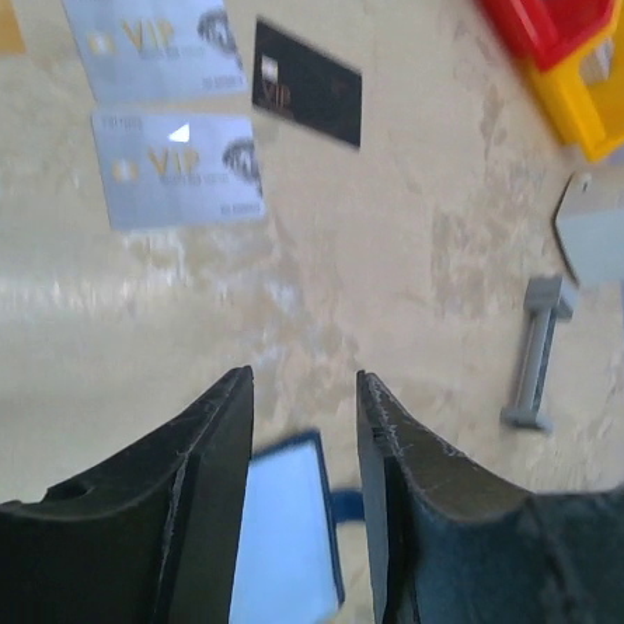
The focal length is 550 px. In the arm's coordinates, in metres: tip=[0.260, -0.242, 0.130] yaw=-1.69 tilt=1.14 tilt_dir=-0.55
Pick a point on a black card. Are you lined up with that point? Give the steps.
Black card: at (300, 84)
Spot straight below the gripper: (124, 374)
Offset right in the picture ≈ 0.094 m
Offset up in the picture ≈ 0.166 m
Picture right, in the arm's axes = (cos(yaw), sin(yaw)) = (cos(-1.69), sin(-1.69)) = (-0.119, -0.993)
Picture up, in the arm's axes = (-sin(yaw), cos(yaw)) = (0.993, -0.119)
Move = offset right · picture right + offset up · picture up = 0.094 · (-0.119, -0.993) + 0.166 · (0.993, -0.119) = (0.154, -0.113) m
New position = tip + move = (0.260, -0.242) + (0.154, -0.113) = (0.414, -0.355) m
Distance to move = √(0.154² + (-0.113)²) = 0.191 m
Lined up (within 0.02 m)? 0.191 ≥ 0.02, so no
